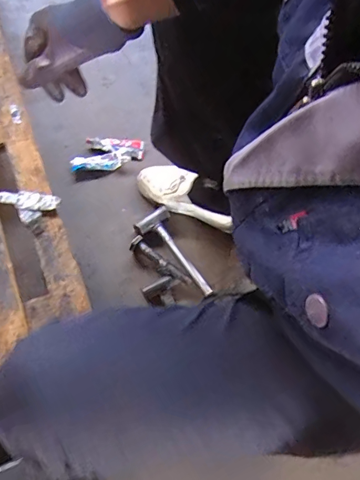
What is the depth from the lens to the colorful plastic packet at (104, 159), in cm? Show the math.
Edge pixels: (70, 160), (143, 158)
Real span across the view: about 15.3 cm
Span in pixels = sqrt((143 - 70)^2 + (160 - 158)^2) = 73 px
Focal length: about 420 px
Depth = focal length * real span / span in pixels = 420 * 15.3 / 73 = 88.0 cm
